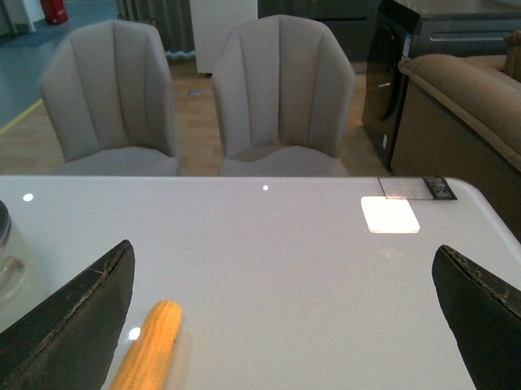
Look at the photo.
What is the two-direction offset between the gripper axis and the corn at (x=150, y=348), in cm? left 12.1 centimeters, then down 29.0 centimeters
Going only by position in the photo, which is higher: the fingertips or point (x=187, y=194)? point (x=187, y=194)
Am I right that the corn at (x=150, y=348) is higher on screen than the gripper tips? no
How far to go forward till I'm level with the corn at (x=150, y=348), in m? around 0.170 meters
